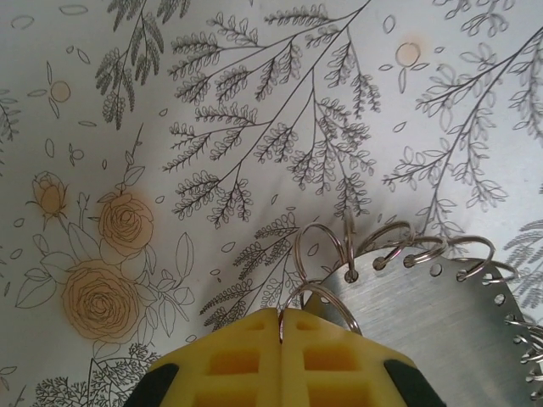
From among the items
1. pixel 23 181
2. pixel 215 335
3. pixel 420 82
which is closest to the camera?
pixel 215 335

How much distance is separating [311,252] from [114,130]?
0.10 meters

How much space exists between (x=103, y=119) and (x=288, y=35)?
3.45 inches

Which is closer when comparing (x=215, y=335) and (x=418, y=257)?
(x=215, y=335)

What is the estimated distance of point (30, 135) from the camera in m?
0.15

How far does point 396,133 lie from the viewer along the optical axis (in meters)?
0.13

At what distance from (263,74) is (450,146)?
0.264ft

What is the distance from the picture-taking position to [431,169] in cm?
13.2

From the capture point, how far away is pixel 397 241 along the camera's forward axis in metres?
0.14

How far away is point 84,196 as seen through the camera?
151 millimetres

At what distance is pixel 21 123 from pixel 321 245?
14.7cm

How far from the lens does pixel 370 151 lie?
0.441ft

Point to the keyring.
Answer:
(424, 315)

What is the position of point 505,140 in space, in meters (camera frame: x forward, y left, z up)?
(0.128, -0.090, 0.025)

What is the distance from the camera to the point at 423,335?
0.433 feet

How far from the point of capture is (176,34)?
0.14 metres

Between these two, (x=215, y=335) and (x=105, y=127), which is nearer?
(x=215, y=335)

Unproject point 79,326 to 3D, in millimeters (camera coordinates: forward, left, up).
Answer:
(159, 95, -60)
